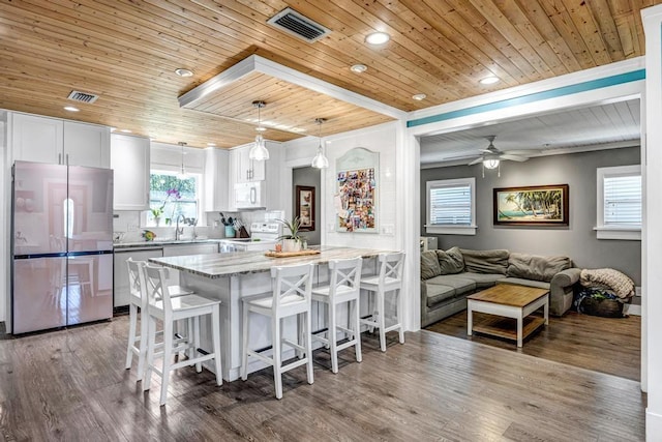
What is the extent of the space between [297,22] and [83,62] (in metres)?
1.88

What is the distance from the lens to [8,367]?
333cm

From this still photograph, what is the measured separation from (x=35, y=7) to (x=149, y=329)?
220 centimetres

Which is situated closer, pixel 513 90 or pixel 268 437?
pixel 268 437

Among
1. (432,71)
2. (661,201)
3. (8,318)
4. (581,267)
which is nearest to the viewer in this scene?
(661,201)

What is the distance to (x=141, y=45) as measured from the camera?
8.89ft

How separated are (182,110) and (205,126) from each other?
0.75 metres

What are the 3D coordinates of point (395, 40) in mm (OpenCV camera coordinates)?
(444, -1237, 2637)

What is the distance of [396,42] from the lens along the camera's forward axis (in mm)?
2668

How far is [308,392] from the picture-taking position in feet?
9.42

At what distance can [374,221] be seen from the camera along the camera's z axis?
4.69m

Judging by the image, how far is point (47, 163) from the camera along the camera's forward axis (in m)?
4.54

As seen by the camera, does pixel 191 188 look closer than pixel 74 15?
No

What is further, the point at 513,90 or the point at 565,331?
the point at 565,331

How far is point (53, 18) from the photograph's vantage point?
2352 millimetres

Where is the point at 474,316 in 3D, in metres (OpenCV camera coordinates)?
(1.92, 1.27, 5.13)

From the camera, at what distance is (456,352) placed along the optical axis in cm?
373

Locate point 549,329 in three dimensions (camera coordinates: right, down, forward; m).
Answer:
(2.64, 1.31, 4.63)

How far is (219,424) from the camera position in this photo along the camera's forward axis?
2426mm

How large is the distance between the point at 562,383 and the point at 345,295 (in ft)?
6.04

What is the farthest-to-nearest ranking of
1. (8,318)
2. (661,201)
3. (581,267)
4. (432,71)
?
(581,267) → (8,318) → (432,71) → (661,201)

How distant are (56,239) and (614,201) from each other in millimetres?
7507

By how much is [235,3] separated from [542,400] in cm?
329
